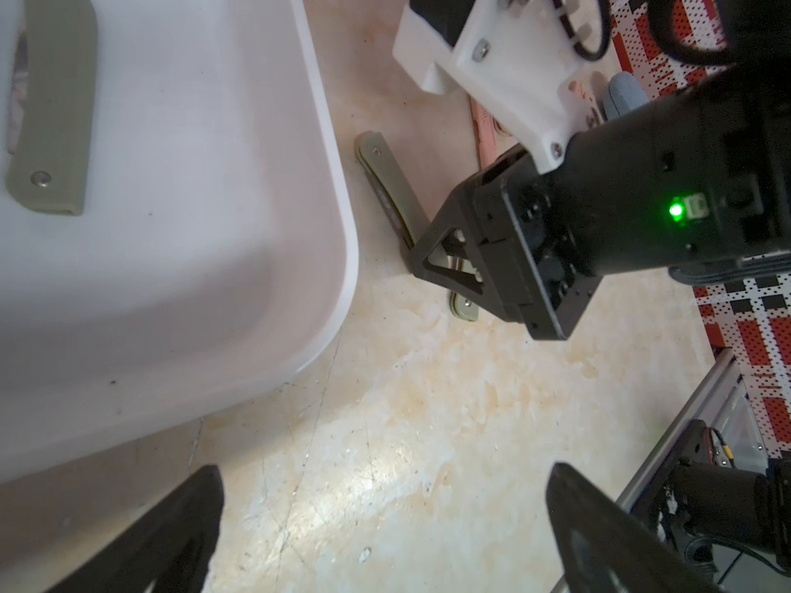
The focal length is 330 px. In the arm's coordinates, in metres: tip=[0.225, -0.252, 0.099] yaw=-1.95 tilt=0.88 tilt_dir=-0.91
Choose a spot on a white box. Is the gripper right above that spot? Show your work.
White box: at (160, 256)
Going straight down, the gripper lands at: (290, 440)
Error right in the picture ~ -0.066 m
Error up in the picture ~ 0.079 m
Picture right, in the arm's axes = (cos(yaw), sin(yaw)) = (cos(-1.95), sin(-1.95)) = (-0.370, -0.929)
Picture up, in the arm's axes = (-sin(yaw), cos(yaw)) = (0.929, -0.370)
Move = error right * picture right + error up * picture up = -0.066 * (-0.370, -0.929) + 0.079 * (0.929, -0.370) = (0.098, 0.032) m
Target = tip + move = (0.225, -0.252) + (0.098, 0.032) = (0.323, -0.220) m
Distance to move = sqrt(0.098**2 + 0.032**2) = 0.103 m
Lined up (within 0.02 m)? 0.103 >= 0.02, so no
